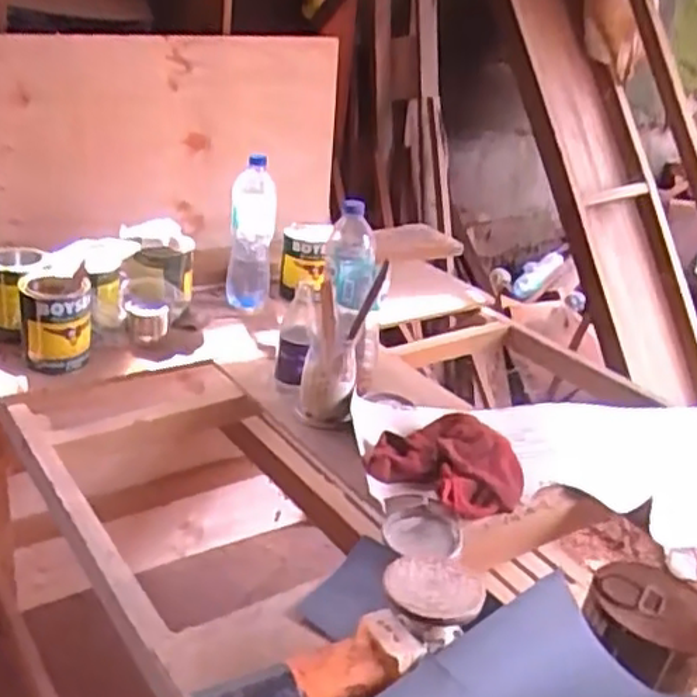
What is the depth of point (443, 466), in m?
1.012
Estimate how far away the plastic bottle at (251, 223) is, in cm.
142.7
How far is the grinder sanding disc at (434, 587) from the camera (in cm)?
72.1
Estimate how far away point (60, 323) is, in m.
1.142
